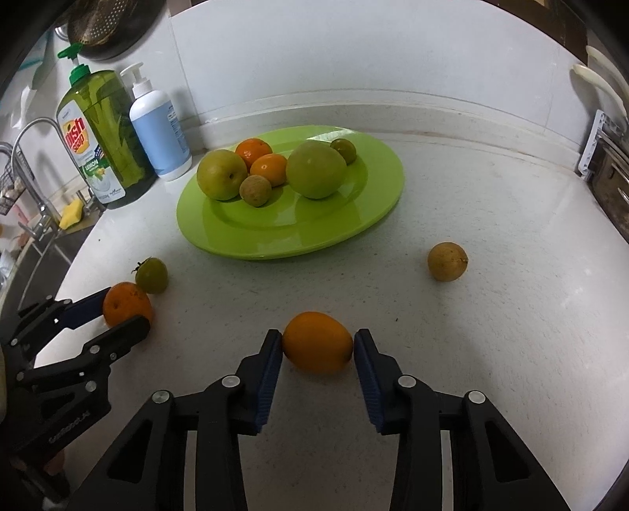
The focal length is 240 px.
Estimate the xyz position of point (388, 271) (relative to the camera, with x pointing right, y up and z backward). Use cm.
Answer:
(4.9, -0.1, -16.1)

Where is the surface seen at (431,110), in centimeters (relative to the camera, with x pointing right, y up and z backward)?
(15.9, 22.2, -25.7)

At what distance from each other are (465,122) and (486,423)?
375 millimetres

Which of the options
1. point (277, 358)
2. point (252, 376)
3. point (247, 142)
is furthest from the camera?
point (247, 142)

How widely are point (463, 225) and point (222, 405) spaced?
8.29 inches

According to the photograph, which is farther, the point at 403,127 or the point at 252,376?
the point at 403,127

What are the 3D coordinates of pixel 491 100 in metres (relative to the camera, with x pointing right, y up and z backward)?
(0.265, 0.257, -0.227)

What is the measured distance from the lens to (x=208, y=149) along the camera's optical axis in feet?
1.07

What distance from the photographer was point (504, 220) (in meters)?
0.18

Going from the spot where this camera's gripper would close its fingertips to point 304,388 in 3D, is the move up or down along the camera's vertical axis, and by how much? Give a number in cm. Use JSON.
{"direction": "down", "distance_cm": 2.8}

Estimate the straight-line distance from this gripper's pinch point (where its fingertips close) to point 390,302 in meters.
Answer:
0.05

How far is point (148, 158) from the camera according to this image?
269 millimetres

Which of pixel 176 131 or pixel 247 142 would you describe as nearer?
pixel 247 142

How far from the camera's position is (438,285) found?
0.492 feet

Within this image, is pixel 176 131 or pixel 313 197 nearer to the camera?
pixel 313 197

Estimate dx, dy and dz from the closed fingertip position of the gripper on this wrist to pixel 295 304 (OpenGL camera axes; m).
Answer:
(-0.015, 0.015, -0.024)

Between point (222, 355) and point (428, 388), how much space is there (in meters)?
0.12

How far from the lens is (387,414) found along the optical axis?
0.07 m

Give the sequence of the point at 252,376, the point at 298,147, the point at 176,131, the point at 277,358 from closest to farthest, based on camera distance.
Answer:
the point at 252,376 → the point at 277,358 → the point at 298,147 → the point at 176,131

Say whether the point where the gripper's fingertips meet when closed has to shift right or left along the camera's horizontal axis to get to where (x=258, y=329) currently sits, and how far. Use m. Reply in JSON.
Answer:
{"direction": "left", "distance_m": 0.038}

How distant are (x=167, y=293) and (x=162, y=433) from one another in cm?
14.6

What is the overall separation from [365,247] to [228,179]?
0.13 metres

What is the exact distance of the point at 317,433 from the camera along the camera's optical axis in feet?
0.35

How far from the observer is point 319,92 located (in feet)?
0.88

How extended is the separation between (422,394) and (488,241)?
16.1 cm

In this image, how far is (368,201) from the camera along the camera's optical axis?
181mm

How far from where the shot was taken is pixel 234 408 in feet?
0.22
